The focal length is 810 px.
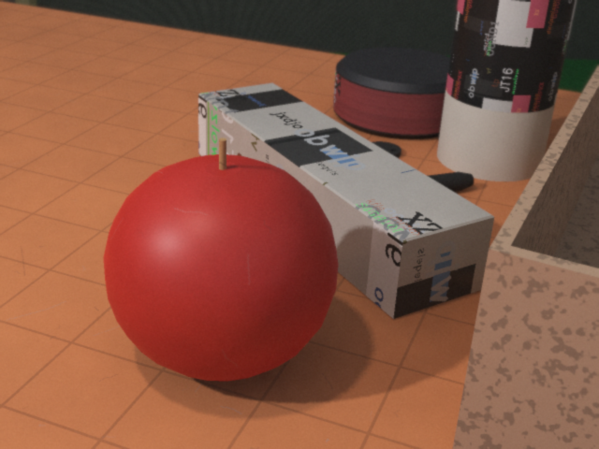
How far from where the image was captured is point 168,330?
0.25m

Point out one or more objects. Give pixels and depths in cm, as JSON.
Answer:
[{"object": "box", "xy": [361, 196], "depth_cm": 33.6}]

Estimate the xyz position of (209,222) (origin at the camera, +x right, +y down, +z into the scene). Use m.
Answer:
(-0.027, -0.001, 0.245)

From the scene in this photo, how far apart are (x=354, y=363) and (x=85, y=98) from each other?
312 mm

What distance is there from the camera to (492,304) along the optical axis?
230 millimetres

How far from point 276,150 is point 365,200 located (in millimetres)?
63

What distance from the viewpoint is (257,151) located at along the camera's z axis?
0.39 m

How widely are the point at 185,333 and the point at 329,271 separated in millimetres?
51

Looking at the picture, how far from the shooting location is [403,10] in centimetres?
385.0

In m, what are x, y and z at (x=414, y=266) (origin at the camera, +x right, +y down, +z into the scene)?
(0.044, 0.016, 0.314)

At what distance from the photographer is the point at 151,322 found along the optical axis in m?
0.25

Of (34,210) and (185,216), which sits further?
(34,210)

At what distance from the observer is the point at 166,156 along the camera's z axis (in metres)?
0.45

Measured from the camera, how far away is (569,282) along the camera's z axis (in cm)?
21.7

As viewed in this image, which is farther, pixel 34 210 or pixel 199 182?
pixel 34 210

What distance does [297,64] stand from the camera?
61.7 centimetres

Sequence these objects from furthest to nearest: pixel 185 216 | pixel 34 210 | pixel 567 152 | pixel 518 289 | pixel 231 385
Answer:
pixel 34 210 > pixel 567 152 > pixel 231 385 > pixel 185 216 > pixel 518 289

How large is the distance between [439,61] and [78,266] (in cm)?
28.1
